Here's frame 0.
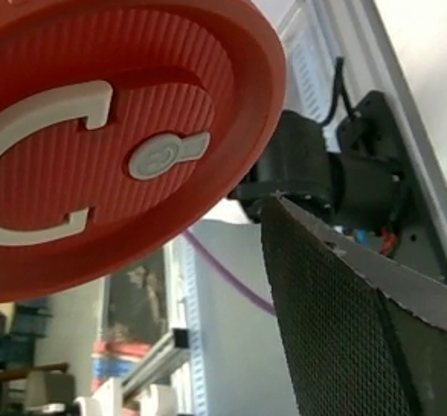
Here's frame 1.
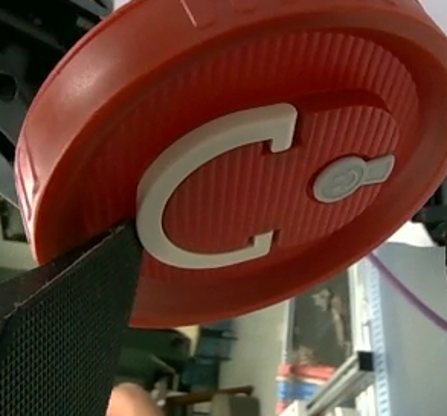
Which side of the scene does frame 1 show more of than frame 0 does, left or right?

Left.

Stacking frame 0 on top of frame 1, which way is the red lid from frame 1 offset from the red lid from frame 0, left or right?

Right.

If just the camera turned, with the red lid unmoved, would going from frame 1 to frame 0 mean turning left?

No.

